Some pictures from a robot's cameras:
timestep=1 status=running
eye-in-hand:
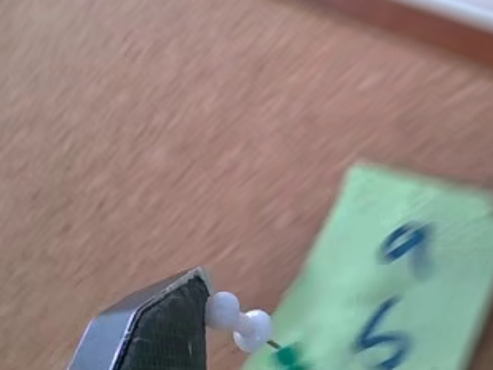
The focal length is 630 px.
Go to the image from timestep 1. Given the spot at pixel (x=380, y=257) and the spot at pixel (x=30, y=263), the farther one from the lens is the spot at pixel (x=30, y=263).
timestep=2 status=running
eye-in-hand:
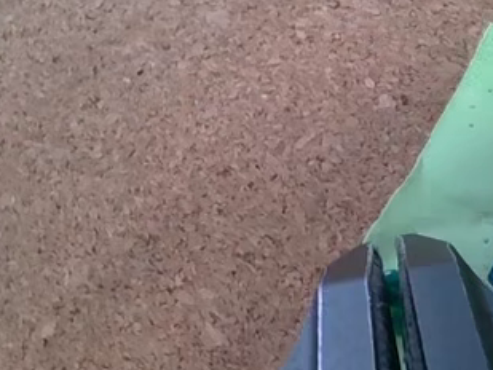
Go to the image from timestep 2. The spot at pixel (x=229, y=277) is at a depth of 128 mm.
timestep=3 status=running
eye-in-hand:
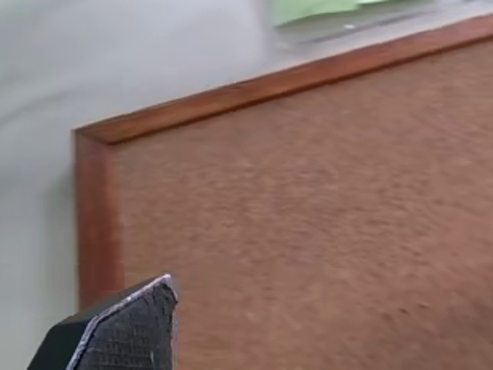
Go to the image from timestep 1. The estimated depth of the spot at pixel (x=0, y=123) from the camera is 250 mm.
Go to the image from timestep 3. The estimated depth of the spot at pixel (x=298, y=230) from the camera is 268 mm.
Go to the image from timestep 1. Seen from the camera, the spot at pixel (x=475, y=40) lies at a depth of 218 mm.
